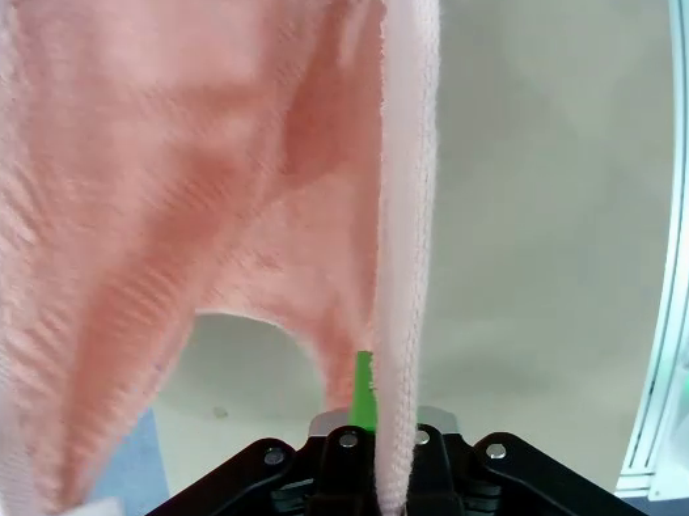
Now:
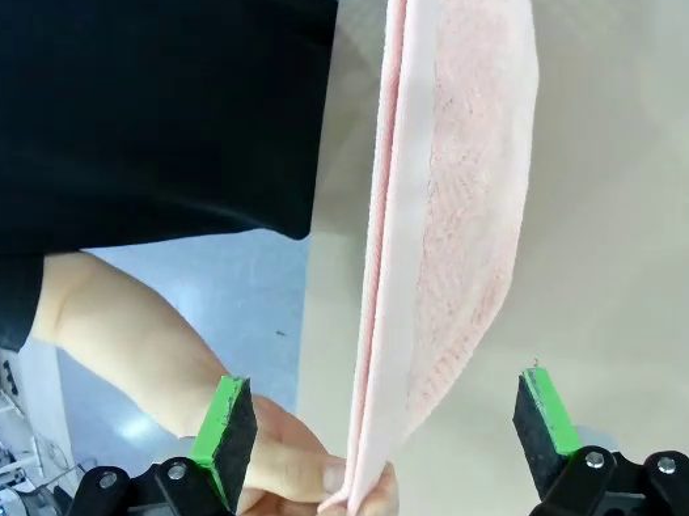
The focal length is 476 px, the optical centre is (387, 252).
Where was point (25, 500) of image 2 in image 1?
out of view
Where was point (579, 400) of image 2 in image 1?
[472, 412]
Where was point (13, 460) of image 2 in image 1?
out of view
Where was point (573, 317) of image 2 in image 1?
[452, 326]
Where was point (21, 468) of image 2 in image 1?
out of view
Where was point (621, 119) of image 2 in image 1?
[490, 97]
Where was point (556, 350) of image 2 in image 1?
[437, 363]
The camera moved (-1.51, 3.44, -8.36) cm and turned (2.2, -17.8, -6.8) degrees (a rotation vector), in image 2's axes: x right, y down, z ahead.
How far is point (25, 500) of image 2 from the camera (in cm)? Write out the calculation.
In image 1: out of view, so can't triangulate
Depth ≈ 209.7 cm
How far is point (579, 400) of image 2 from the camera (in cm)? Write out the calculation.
In image 1: (472, 412)
Lens distortion: too large to triangulate
Depth ≈ 52.8 cm
